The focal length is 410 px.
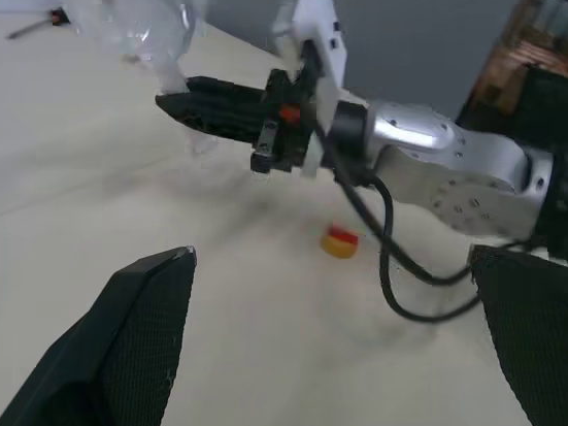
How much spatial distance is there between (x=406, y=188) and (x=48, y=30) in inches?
21.94

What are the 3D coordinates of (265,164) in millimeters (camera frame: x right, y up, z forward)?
(-11, 30, 256)

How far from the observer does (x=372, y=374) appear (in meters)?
0.25

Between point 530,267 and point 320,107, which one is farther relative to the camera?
point 320,107

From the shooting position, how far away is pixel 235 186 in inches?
15.05

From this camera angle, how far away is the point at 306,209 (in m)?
0.38

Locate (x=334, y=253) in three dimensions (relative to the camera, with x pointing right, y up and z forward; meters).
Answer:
(0.041, -0.033, 0.331)

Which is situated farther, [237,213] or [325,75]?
[237,213]

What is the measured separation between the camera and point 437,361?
26.9 centimetres

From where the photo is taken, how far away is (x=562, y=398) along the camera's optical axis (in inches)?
2.64

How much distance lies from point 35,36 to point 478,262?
0.63 m

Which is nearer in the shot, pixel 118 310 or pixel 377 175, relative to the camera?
pixel 118 310

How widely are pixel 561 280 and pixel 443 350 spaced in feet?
0.75

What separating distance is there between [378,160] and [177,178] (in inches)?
7.45

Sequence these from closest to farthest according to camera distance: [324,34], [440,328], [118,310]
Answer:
[118,310]
[324,34]
[440,328]

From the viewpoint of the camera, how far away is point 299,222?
0.36 m

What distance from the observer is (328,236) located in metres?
0.33

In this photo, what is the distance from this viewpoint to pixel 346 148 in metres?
0.26

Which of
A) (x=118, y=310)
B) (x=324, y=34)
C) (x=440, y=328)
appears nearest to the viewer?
(x=118, y=310)

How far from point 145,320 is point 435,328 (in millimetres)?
266

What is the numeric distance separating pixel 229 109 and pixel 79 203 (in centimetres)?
13.8

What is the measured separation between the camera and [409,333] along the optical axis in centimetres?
28.2

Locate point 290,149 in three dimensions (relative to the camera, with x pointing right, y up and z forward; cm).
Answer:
(0.4, 4.1, 26.4)
